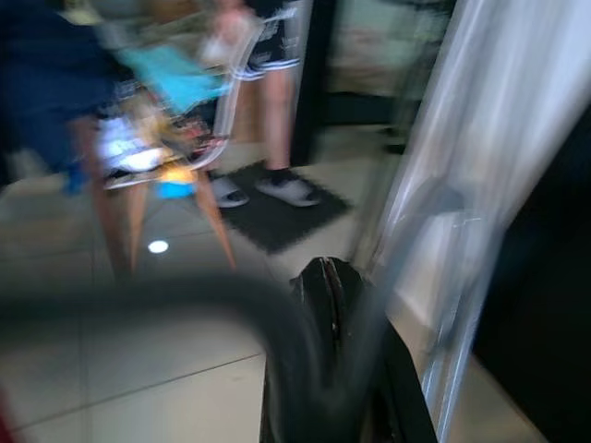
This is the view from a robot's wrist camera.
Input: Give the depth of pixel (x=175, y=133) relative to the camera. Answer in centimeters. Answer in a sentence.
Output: The depth of pixel (x=175, y=133) is 98.8 cm.
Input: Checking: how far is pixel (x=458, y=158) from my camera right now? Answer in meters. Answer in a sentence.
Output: Along the camera's viewing axis, pixel (x=458, y=158) is 0.901 m out.
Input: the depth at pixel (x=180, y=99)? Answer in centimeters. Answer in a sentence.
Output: The distance from the camera to pixel (x=180, y=99) is 96.6 cm.
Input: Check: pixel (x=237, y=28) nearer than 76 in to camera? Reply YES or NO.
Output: YES
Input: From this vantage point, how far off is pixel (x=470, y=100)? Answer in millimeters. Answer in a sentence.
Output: In this image, the depth of pixel (x=470, y=100) is roughly 843 mm.
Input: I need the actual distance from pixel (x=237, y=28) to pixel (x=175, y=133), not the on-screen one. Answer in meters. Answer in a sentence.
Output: Pixel (x=237, y=28) and pixel (x=175, y=133) are 0.367 m apart.
